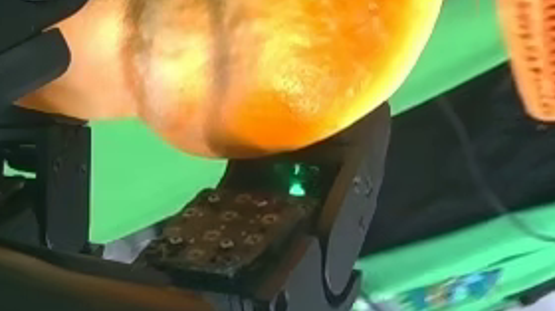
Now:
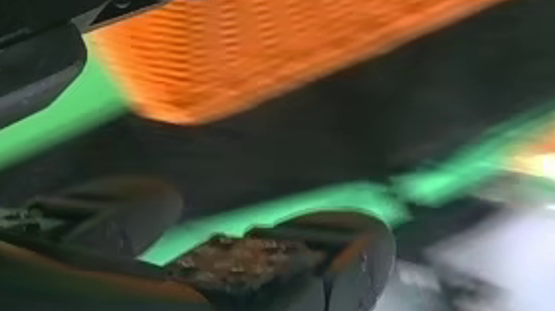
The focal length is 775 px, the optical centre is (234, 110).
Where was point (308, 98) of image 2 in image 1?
out of view
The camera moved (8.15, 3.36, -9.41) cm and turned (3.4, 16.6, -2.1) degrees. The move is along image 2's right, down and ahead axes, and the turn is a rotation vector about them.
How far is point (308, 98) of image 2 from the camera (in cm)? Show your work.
Match in image 1: out of view, so can't triangulate
Estimated depth ≈ 87.3 cm
